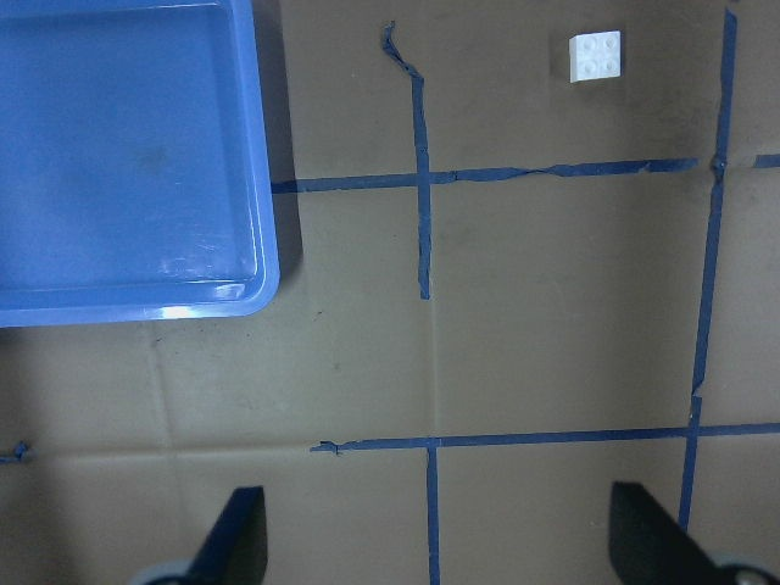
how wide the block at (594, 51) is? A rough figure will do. 4 centimeters
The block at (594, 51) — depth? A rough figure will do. 41 centimeters
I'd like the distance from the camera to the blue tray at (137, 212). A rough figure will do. 47 centimeters
